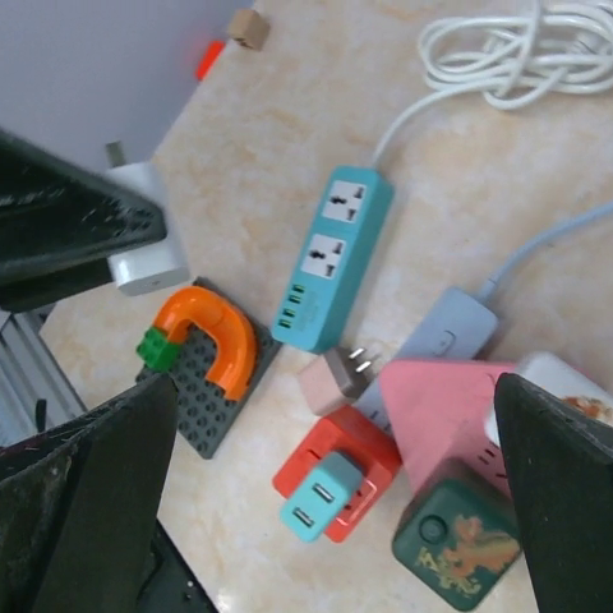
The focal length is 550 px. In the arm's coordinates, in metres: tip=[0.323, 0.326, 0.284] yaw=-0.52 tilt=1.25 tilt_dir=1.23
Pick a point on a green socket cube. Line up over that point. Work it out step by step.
Green socket cube: at (454, 542)
Spot straight below the gripper: (527, 455)
Offset right in the image: about -0.026 m
Offset up in the image: about -0.051 m
Image right, in the arm's axes = (cos(yaw), sin(yaw)) = (cos(-0.52), sin(-0.52)) = (0.868, -0.497)
Image up, in the arm's axes = (-sin(yaw), cos(yaw)) = (0.497, 0.868)
Move = offset right * image right + offset up * image up = -0.026 * (0.868, -0.497) + (-0.051) * (0.497, 0.868) = (-0.048, -0.031) m
New position = tip + move = (0.323, 0.326) + (-0.048, -0.031) = (0.275, 0.295) m
Distance to move = sqrt((-0.048)^2 + (-0.031)^2) = 0.057 m
Lined up before moving (within 0.02 m)? 0.057 >= 0.02, so no
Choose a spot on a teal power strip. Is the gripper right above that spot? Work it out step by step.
Teal power strip: at (353, 210)
Spot straight below the gripper: (527, 455)
Offset right in the image: about -0.113 m
Offset up in the image: about 0.197 m
Image right, in the arm's axes = (cos(yaw), sin(yaw)) = (cos(-0.52), sin(-0.52)) = (0.868, -0.497)
Image up, in the arm's axes = (-sin(yaw), cos(yaw)) = (0.497, 0.868)
Move = offset right * image right + offset up * image up = -0.113 * (0.868, -0.497) + 0.197 * (0.497, 0.868) = (0.000, 0.227) m
New position = tip + move = (0.323, 0.326) + (0.000, 0.227) = (0.323, 0.553) m
Distance to move = sqrt(0.000^2 + 0.227^2) = 0.227 m
Lined up (within 0.02 m)? 0.227 >= 0.02, so no
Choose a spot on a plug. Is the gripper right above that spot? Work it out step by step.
Plug: at (333, 379)
Spot straight below the gripper: (527, 455)
Offset right in the image: about -0.135 m
Offset up in the image: about 0.060 m
Image right, in the arm's axes = (cos(yaw), sin(yaw)) = (cos(-0.52), sin(-0.52)) = (0.868, -0.497)
Image up, in the arm's axes = (-sin(yaw), cos(yaw)) = (0.497, 0.868)
Move = offset right * image right + offset up * image up = -0.135 * (0.868, -0.497) + 0.060 * (0.497, 0.868) = (-0.087, 0.119) m
New position = tip + move = (0.323, 0.326) + (-0.087, 0.119) = (0.236, 0.445) m
Distance to move = sqrt((-0.087)^2 + 0.119^2) = 0.147 m
Lined up (within 0.02 m)? 0.147 >= 0.02, so no
